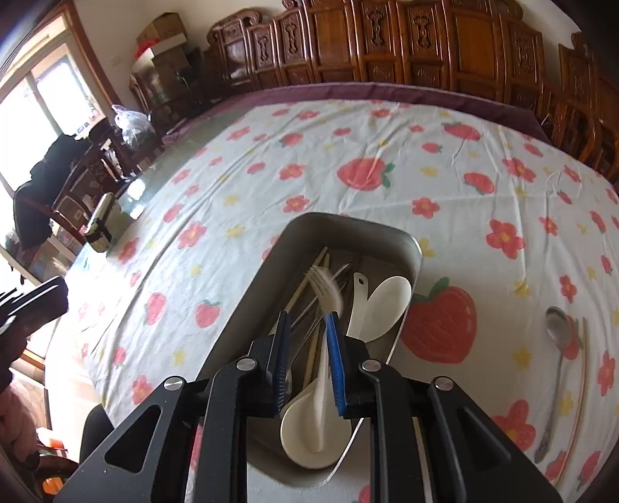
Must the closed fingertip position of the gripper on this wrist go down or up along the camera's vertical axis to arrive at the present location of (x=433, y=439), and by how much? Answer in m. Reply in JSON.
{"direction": "down", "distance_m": 0.017}

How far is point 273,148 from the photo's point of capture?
0.422 metres

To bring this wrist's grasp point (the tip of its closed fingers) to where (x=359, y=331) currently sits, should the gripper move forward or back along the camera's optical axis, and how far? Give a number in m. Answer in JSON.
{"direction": "forward", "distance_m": 0.054}

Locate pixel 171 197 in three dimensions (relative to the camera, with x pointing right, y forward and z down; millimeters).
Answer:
(-288, 432, -134)

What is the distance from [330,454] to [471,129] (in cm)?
54.1

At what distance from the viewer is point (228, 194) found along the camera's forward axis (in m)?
0.371

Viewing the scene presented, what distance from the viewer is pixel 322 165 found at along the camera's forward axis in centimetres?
35.0

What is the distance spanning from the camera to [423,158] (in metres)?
0.309

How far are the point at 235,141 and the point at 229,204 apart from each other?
0.254 meters

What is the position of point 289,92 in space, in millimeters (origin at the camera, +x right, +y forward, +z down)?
(-98, 1006, -873)

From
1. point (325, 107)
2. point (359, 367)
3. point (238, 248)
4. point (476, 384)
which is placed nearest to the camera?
point (359, 367)

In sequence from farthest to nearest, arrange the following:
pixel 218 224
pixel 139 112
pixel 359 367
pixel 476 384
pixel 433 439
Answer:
pixel 139 112 → pixel 218 224 → pixel 476 384 → pixel 359 367 → pixel 433 439

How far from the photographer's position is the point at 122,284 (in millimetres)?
327

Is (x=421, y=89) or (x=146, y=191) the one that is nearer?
(x=146, y=191)

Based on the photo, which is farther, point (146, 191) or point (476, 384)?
point (146, 191)

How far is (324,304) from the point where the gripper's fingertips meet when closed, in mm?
86

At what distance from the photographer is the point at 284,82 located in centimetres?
111.9

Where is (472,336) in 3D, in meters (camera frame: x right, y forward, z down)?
(0.146, 0.168, 0.067)

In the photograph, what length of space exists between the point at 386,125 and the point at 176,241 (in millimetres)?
428

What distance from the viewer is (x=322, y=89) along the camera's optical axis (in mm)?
911

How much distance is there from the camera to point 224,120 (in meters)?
0.645

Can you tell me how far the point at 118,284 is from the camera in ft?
1.086

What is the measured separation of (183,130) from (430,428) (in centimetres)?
151.6

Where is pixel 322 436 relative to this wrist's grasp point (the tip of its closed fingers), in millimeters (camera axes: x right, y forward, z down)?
(9, 8, 89)

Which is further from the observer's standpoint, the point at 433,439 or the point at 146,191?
the point at 146,191

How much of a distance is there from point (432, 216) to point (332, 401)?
0.222 m

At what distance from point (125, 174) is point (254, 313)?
4.970 ft
